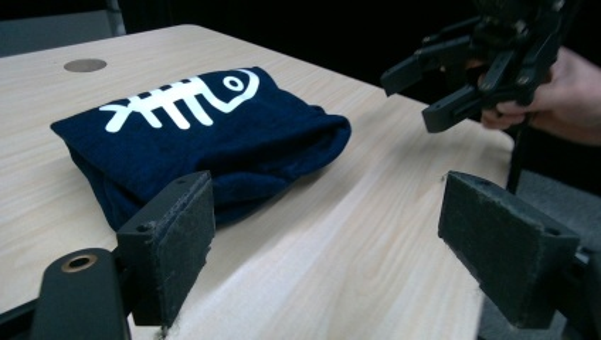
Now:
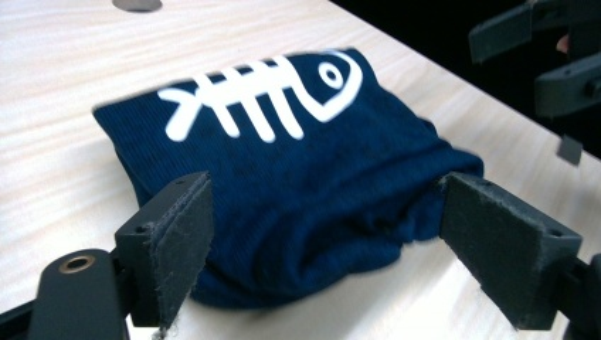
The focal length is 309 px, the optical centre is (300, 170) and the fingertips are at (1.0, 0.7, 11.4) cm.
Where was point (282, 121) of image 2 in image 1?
[195, 115]
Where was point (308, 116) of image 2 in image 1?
[215, 111]
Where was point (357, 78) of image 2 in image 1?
[255, 83]
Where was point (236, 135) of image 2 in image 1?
[159, 127]
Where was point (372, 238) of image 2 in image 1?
[262, 175]
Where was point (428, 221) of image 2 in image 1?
[306, 161]
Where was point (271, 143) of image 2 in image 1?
[187, 130]
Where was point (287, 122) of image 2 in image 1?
[199, 116]
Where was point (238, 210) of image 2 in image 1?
[161, 168]
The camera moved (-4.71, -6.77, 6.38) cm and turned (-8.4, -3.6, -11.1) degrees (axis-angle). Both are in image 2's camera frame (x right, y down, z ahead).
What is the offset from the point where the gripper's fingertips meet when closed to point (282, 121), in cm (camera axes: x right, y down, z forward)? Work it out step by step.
Match in image 1: (195, 115)
Lens distortion: small
Corrected for the turn = (195, 115) rotated by (8.4, 3.6, 11.1) degrees = (229, 50)
Shift in y = 50 - 121 = -71 px
Pixels from centre = 50 - 170 = -120 px
Depth = (focal length * move down - pixels from centre * move ahead) / shift = (309 * (-6.77) - (-120) * 6.38) / (-71) = (-2091.93 - (-765.6)) / (-71) = -1326.33 / (-71) = 18.7 cm
Right of the camera = (x - centre x) * depth / focal length = (282 - 300) * 18.7 / 309 = -1.1 cm
Down from the camera = (y - centre y) * depth / focal length = (121 - 170) * 18.7 / 309 = -3.0 cm
From the fingertips = (right, down, depth) - fingertips = (-1.1, -3.0, 18.7) - (1.0, 0.7, 11.4) = (-2.1, -3.7, 7.3) cm
Would closing now pinch that exact spot? no
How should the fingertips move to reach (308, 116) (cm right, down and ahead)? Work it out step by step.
Match in image 1: (215, 111)
Lens distortion: small
Corrected for the turn = (215, 111) rotated by (8.4, 3.6, 11.1) degrees = (250, 50)
Shift in y = 50 - 116 = -66 px
Pixels from centre = 50 - 170 = -120 px
Depth = (focal length * move down - pixels from centre * move ahead) / shift = (309 * (-6.77) - (-120) * 6.38) / (-66) = (-2091.93 - (-765.6)) / (-66) = -1326.33 / (-66) = 20.1 cm
Right of the camera = (x - centre x) * depth / focal length = (308 - 300) * 20.1 / 309 = 0.5 cm
Down from the camera = (y - centre y) * depth / focal length = (116 - 170) * 20.1 / 309 = -3.5 cm
From the fingertips = (right, down, depth) - fingertips = (0.5, -3.5, 20.1) - (1.0, 0.7, 11.4) = (-0.5, -4.2, 8.7) cm
Would closing now pinch that exact spot? no
